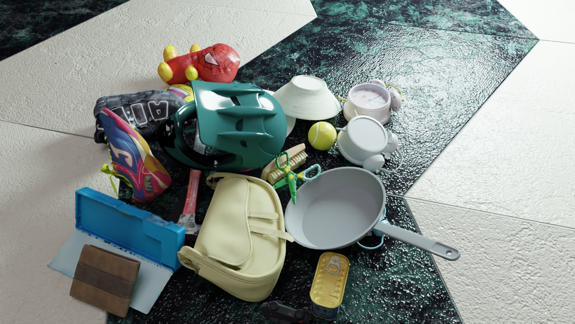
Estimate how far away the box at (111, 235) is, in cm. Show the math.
Edge pixels: (75, 220), (180, 266)
Real size ≈ 21.9 cm
Apparent size = √((180 − 75)² + (266 − 220)²) = 115 px
Focal length ≈ 410 px
Distance = focal length × real size / apparent size = 410 × 21.9 / 115 = 78.1 cm
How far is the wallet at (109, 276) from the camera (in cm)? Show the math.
Edge pixels: (75, 270), (134, 289)
Real size ≈ 11.0 cm
Apparent size = √((134 − 75)² + (289 − 270)²) = 62 px
Distance = focal length × real size / apparent size = 410 × 11.0 / 62 = 72.7 cm
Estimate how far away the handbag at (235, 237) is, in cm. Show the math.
Edge pixels: (263, 180), (220, 288)
Real size ≈ 21.4 cm
Apparent size = √((263 − 220)² + (288 − 180)²) = 116 px
Distance = focal length × real size / apparent size = 410 × 21.4 / 116 = 75.6 cm
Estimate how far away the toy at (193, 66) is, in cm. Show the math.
Edge pixels: (158, 66), (239, 62)
Real size ≈ 22.1 cm
Apparent size = √((239 − 158)² + (66 − 62)²) = 81 px
Distance = focal length × real size / apparent size = 410 × 22.1 / 81 = 111.9 cm
